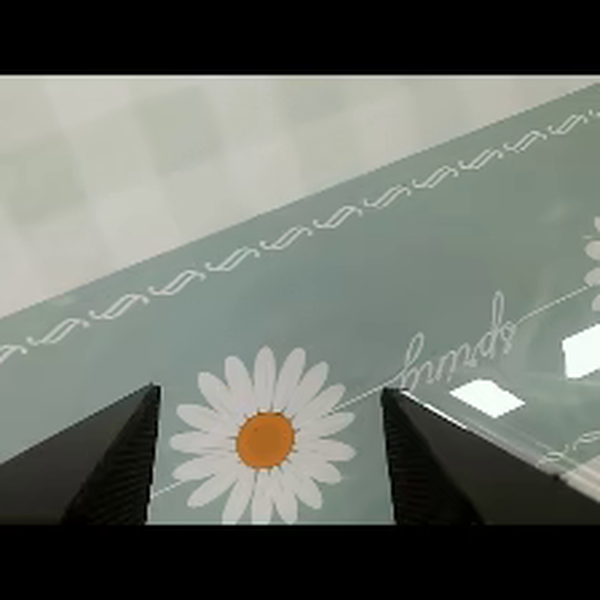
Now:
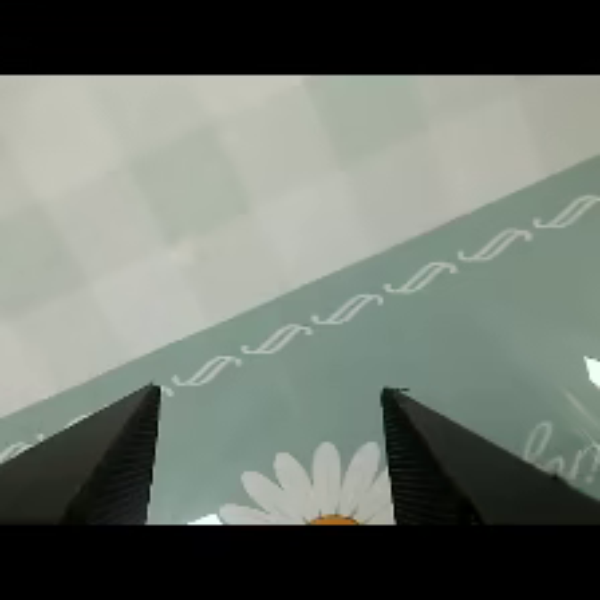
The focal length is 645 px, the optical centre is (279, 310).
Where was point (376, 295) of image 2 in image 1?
[307, 228]
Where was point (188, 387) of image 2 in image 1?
[162, 295]
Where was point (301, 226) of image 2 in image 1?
[256, 170]
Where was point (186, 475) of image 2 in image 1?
[152, 375]
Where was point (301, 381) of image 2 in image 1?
[249, 294]
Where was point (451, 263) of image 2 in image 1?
[358, 208]
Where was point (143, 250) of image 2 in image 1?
[136, 178]
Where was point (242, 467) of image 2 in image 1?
[198, 367]
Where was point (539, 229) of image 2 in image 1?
[414, 187]
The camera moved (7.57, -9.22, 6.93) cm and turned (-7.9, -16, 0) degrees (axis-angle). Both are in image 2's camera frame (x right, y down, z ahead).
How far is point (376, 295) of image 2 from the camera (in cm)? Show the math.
Match in image 1: (307, 228)
Lens distortion: small
With the camera's turn undone = (307, 228) rotated by (7.9, 16, 0) degrees = (499, 128)
Shift in y = 128 - 295 = -167 px
Pixels from centre = 128 - 310 = -182 px
Depth = (focal length * move down - pixels from centre * move ahead) / shift = (645 * (-9.22) - (-182) * 6.93) / (-167) = (-5946.9 - (-1261.26)) / (-167) = -4685.64 / (-167) = 28.1 cm
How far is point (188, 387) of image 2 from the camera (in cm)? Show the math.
Match in image 1: (162, 295)
Lens distortion: small
With the camera's turn undone = (162, 295) rotated by (7.9, 16, 0) degrees = (344, 205)
Shift in y = 205 - 387 = -182 px
Pixels from centre = 205 - 310 = -105 px
Depth = (focal length * move down - pixels from centre * move ahead) / shift = (645 * (-9.22) - (-105) * 6.93) / (-182) = (-5946.9 - (-727.65)) / (-182) = -5219.25 / (-182) = 28.7 cm
